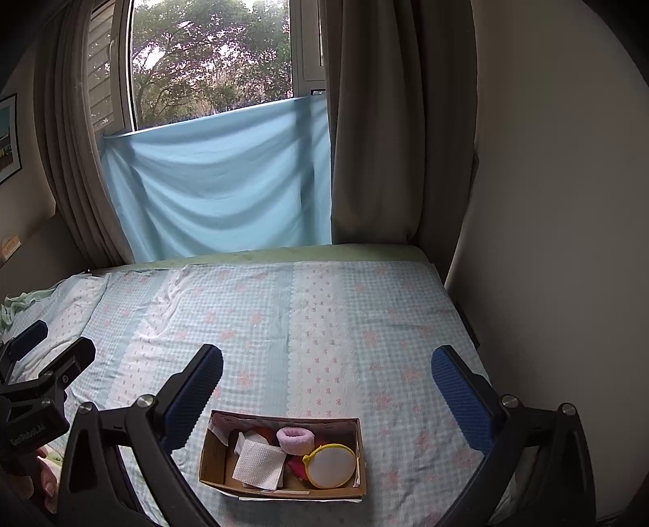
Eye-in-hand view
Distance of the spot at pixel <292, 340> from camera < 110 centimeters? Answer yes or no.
Yes.

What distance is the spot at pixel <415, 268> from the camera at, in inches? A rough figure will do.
36 inches.

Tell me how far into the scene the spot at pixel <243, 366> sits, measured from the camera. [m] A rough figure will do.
0.64 meters.

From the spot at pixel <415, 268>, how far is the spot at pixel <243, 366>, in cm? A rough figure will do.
69 centimeters.

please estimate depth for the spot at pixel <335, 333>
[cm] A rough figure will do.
72 centimeters.

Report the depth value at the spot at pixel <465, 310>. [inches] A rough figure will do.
37 inches.

